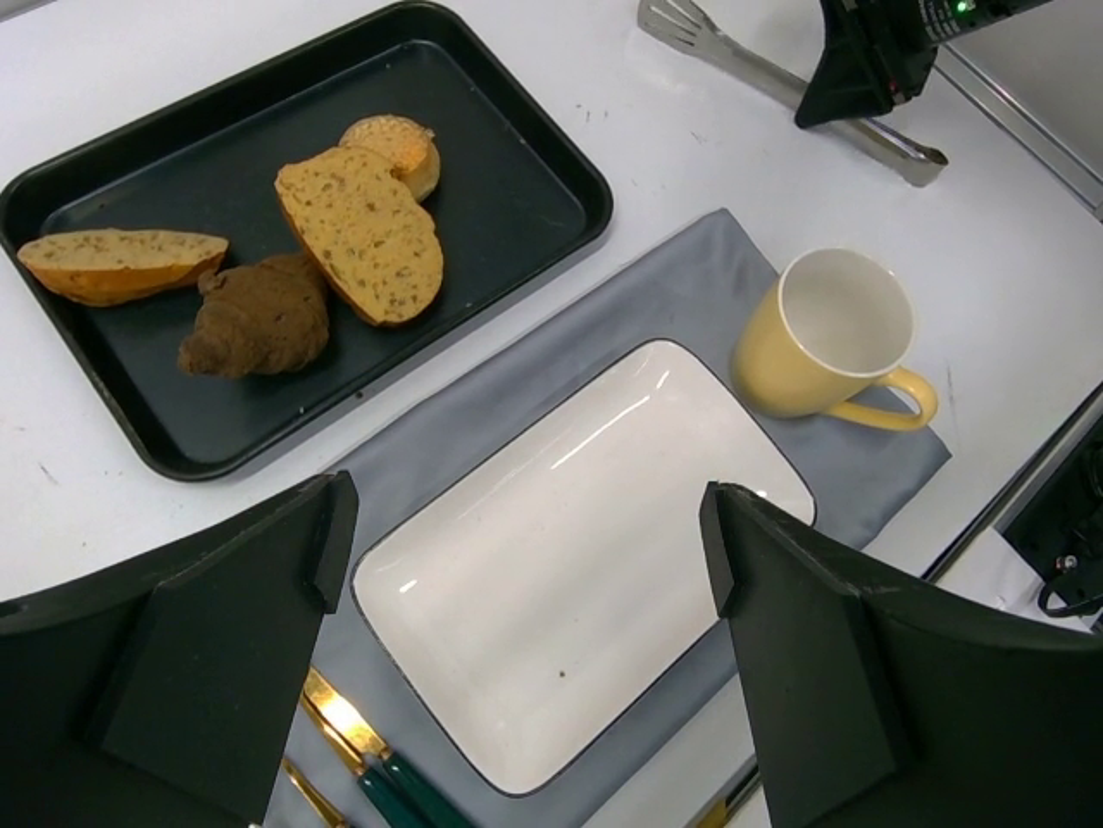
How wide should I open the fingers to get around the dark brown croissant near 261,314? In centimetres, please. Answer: 7.0 centimetres.
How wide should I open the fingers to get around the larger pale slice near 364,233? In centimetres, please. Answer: 7.5 centimetres.
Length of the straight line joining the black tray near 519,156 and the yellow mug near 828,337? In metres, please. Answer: 0.254 metres.
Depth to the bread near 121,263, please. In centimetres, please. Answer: 39.1 centimetres.
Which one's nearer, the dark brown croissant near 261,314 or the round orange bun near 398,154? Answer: The dark brown croissant.
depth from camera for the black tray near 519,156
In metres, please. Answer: 0.497 metres.
